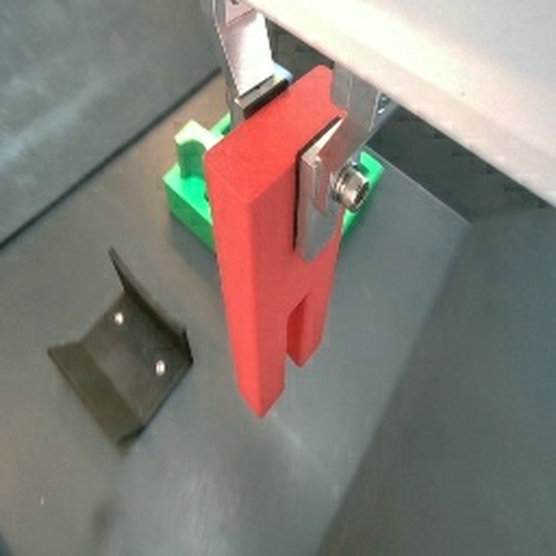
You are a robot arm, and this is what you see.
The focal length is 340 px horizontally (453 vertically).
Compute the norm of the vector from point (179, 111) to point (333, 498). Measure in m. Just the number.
0.518
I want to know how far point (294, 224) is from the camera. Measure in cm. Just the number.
13.8
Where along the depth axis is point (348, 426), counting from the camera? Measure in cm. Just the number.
40.2
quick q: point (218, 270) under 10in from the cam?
No
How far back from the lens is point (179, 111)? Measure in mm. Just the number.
598
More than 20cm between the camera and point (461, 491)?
Yes
